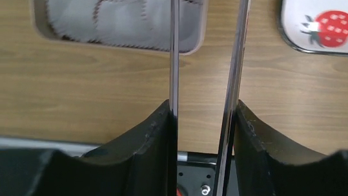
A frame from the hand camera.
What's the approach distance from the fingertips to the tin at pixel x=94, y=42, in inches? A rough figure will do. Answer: Projected onto the approach axis, the distance from the fingertips to the tin at pixel x=94, y=42 comes to 5 in.
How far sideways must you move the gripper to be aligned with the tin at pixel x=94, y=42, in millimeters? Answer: Measured left/right from the fingertips, the tin at pixel x=94, y=42 sits 130 mm left.
